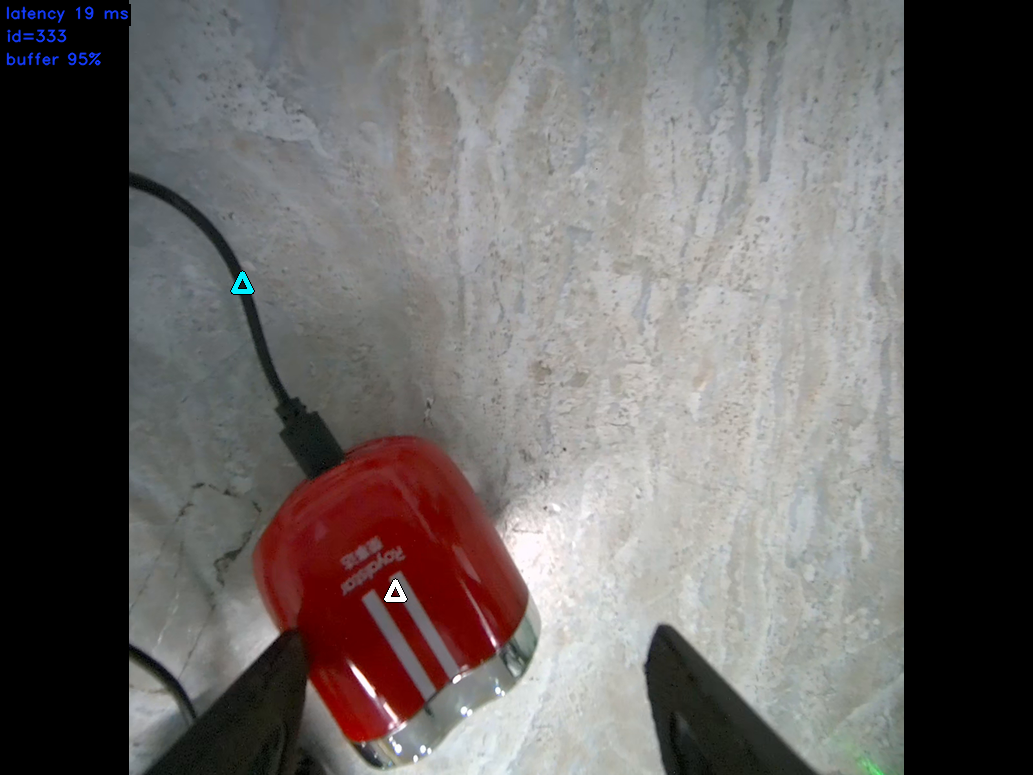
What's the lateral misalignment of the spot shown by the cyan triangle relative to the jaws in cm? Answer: left by 6.3
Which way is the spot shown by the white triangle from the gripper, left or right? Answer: left
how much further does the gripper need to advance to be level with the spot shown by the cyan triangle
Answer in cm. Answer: 5.5
